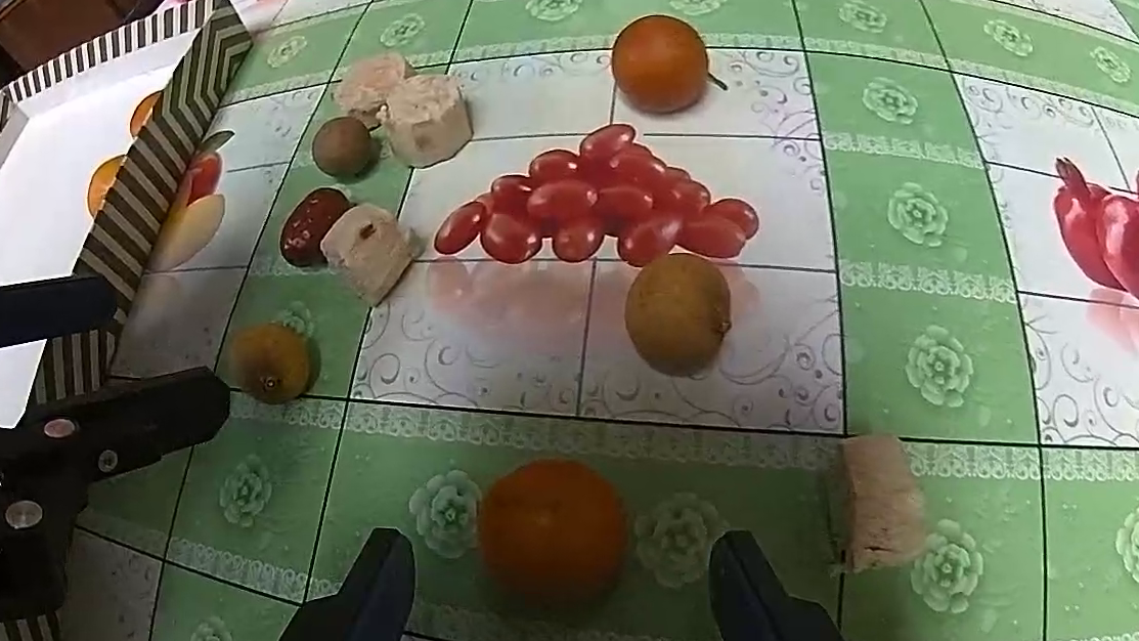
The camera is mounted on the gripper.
Knock the brown fruit at (677, 312) into the pale block at (877, 517): which way does the pale block at (877, 517) go on camera, left or right?
right

Looking from the bottom of the picture upward, is the brown fruit at (677, 312) seen later than the orange at (553, 527)?
yes

Taking error as where the robot ended minus where it should be, in image x increasing rightward: if it should be at the orange at (553, 527) but ended at the pale block at (877, 517), is the error positive or negative?
positive

